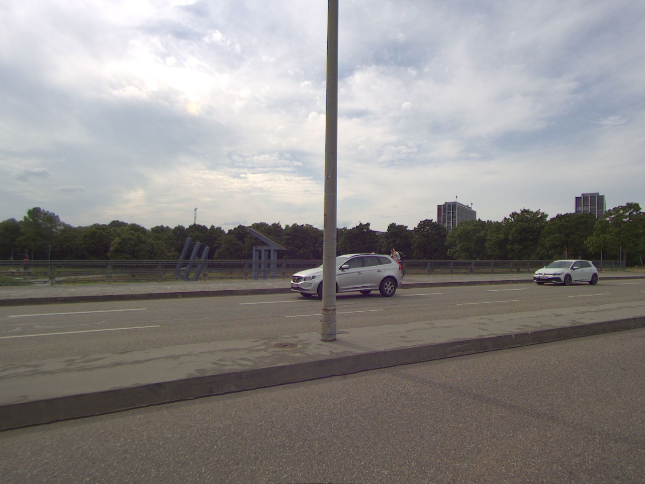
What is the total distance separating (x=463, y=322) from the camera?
6.44 meters

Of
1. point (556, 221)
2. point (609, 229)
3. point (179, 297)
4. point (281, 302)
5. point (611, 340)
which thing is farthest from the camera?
point (556, 221)

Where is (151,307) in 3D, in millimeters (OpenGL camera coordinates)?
(-4578, -1667, -10519)

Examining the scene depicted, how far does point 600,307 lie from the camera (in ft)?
27.9

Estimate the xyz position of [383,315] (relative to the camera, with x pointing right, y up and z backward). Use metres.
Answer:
(1.37, -1.58, -8.88)

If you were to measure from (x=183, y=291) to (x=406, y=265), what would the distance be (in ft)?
29.3

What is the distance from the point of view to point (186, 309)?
1001cm

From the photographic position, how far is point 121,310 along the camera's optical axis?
31.7ft

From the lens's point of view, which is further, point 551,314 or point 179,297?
point 179,297

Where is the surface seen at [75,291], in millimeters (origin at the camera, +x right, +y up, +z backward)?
(-8531, -1632, -13579)

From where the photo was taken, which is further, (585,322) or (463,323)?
(585,322)

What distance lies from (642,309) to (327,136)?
775 cm

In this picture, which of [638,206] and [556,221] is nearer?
[638,206]

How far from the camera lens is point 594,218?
214 feet

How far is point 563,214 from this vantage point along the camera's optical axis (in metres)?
75.6

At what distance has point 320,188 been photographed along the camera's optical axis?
18.0 feet

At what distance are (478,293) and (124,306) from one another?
12013 millimetres

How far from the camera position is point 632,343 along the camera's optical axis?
6261 millimetres

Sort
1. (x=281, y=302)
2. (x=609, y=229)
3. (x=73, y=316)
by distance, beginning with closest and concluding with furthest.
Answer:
(x=73, y=316), (x=281, y=302), (x=609, y=229)

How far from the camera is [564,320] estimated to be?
696cm

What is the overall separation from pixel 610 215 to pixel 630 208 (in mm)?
5334

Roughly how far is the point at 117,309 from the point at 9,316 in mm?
2213

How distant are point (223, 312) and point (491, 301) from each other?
783cm
